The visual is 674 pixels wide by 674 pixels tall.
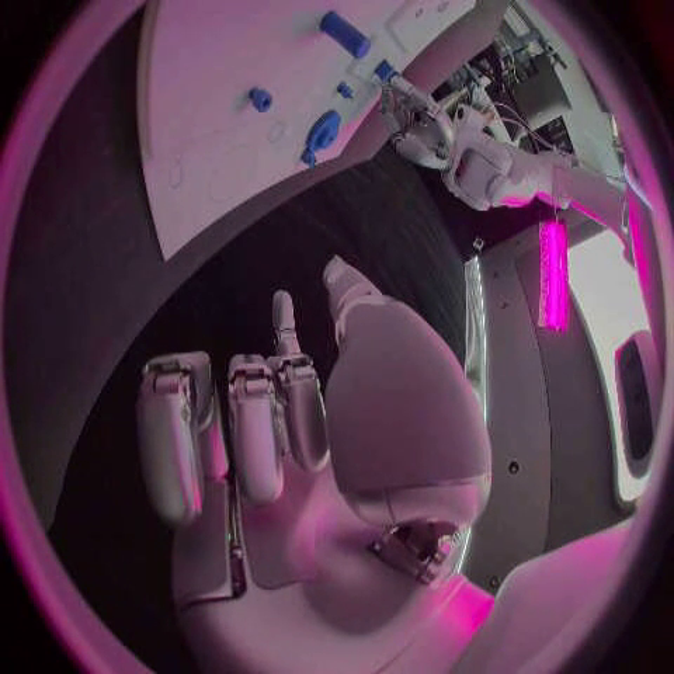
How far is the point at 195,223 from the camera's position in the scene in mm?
159

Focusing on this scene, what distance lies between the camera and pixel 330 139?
22.4 cm

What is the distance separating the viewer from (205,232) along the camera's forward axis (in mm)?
201

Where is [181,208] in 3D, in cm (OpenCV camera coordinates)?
(-13.9, -9.5, 12.5)

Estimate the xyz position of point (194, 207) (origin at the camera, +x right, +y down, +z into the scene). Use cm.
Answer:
(-13.6, -10.2, 13.9)

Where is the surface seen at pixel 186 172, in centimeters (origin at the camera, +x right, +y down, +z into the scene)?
(-11.7, -10.5, 10.1)

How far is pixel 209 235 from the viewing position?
214 millimetres

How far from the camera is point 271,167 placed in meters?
0.206

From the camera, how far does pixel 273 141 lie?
16.3 cm

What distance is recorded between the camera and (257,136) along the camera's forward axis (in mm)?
139

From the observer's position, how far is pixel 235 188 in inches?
6.97

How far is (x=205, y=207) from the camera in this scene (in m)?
0.154
